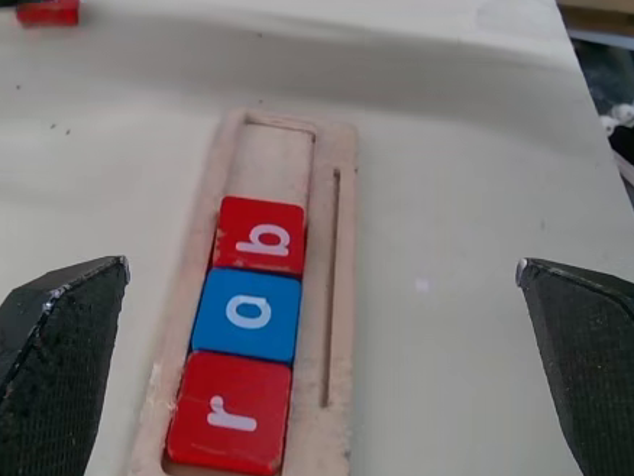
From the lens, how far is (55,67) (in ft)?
0.818

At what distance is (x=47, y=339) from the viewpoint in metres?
0.069

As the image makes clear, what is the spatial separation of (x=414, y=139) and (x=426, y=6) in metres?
0.133

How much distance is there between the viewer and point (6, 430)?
6.0cm

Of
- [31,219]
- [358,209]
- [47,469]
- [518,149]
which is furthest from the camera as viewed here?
[518,149]

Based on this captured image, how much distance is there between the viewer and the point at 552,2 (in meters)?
0.390

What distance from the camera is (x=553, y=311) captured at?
0.096 m

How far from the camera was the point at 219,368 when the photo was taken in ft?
0.545

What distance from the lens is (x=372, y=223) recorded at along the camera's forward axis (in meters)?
0.226

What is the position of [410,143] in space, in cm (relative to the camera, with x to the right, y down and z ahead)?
(4.2, -4.2, 26.2)

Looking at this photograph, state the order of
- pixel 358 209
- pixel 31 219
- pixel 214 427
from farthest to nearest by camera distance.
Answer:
pixel 358 209, pixel 31 219, pixel 214 427

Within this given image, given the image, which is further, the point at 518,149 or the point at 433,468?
the point at 518,149

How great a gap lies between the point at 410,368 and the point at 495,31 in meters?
0.245

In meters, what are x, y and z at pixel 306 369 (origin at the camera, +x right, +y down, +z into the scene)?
(-0.004, 0.040, 0.176)

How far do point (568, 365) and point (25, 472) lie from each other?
0.078m

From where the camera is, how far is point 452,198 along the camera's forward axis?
0.244 meters

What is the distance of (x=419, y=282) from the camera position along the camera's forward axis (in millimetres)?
211

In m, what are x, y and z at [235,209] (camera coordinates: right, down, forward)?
(-0.030, -0.010, 0.206)

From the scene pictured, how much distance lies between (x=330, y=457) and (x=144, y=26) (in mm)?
230

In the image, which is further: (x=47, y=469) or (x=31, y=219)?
(x=31, y=219)

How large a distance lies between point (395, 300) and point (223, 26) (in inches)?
7.13

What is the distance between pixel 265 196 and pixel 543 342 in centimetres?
13.8

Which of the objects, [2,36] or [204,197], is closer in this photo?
[204,197]
